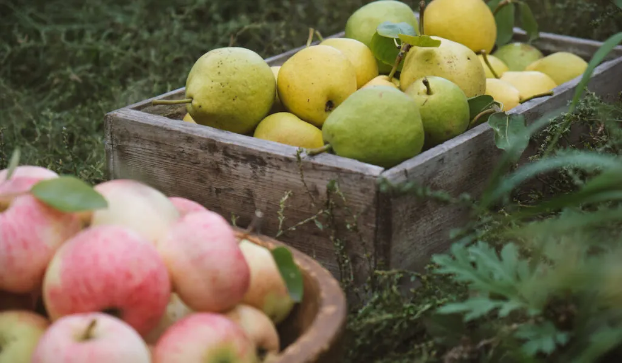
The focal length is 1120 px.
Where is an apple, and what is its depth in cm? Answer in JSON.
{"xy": [109, 277], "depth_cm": 68.7}
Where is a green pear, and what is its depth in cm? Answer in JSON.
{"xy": [229, 89], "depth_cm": 93.9}
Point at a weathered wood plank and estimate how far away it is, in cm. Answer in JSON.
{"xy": [243, 178], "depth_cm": 89.9}
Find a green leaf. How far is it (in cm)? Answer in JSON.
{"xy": [68, 194], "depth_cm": 71.3}
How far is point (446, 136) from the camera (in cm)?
92.8
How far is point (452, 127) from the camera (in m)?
0.92
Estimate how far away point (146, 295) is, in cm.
69.4
